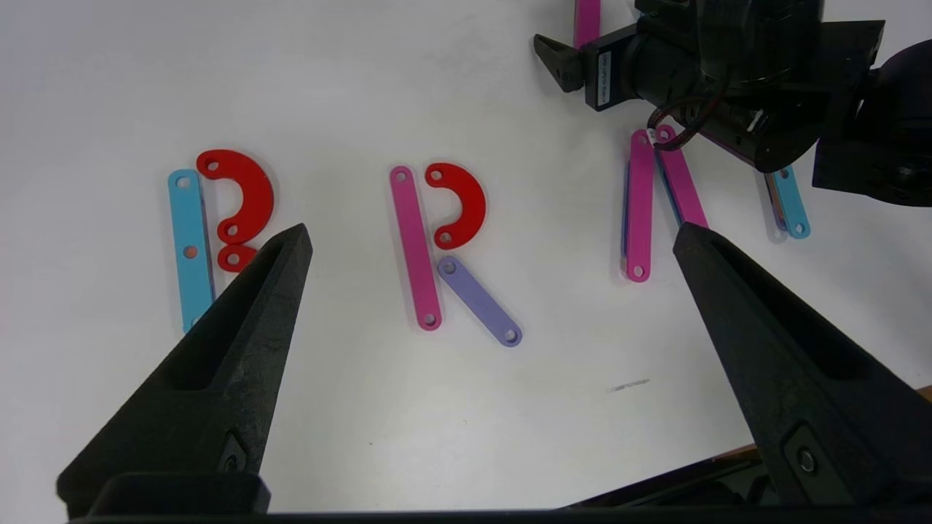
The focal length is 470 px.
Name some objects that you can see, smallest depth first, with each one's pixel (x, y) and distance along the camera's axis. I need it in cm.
1. light blue plastic strip: [193, 258]; 32.8 cm
2. red curved plastic piece: [255, 212]; 34.4 cm
3. magenta plastic strip: [421, 279]; 35.7 cm
4. purple plastic strip: [451, 269]; 36.6 cm
5. red curved plastic piece: [456, 178]; 37.5 cm
6. magenta plastic strip: [636, 245]; 38.3 cm
7. magenta plastic strip: [676, 173]; 40.1 cm
8. light blue plastic strip: [792, 218]; 41.2 cm

